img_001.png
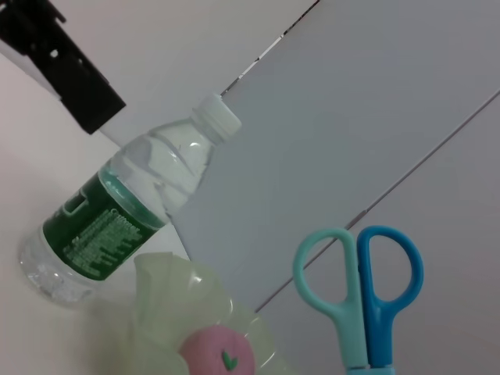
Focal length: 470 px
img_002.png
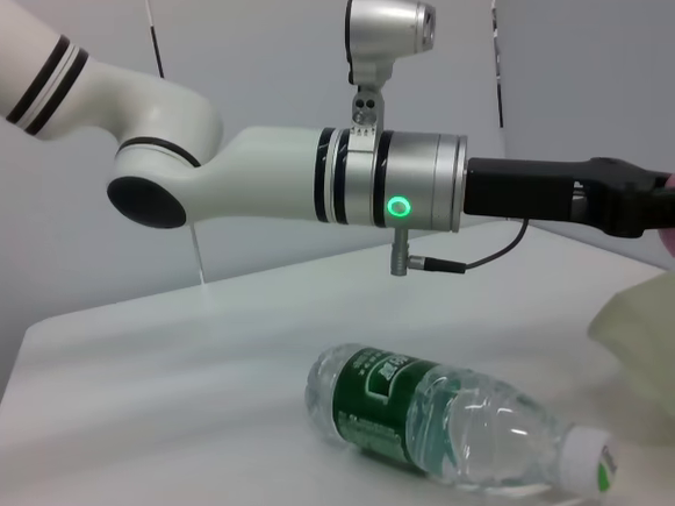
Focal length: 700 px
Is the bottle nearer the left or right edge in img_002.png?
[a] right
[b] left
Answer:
[a] right
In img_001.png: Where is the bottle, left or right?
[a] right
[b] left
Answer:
[b] left
